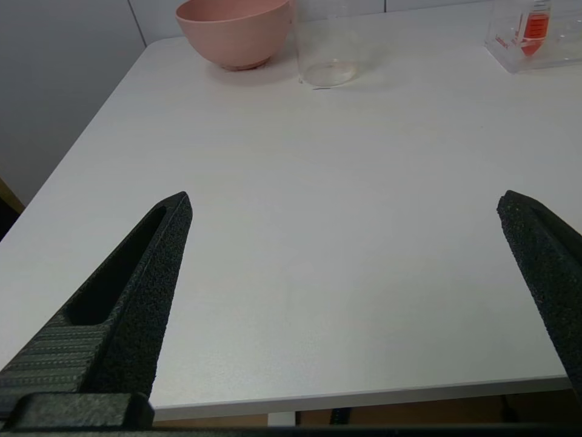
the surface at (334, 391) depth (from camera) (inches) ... 8.3
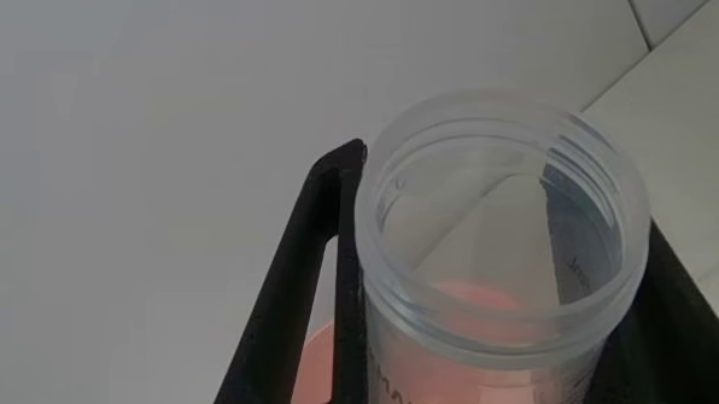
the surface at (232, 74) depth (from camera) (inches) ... 12.4
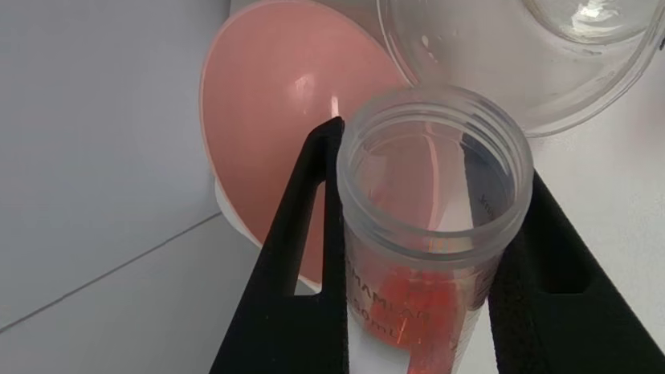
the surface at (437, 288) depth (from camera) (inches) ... 3.6
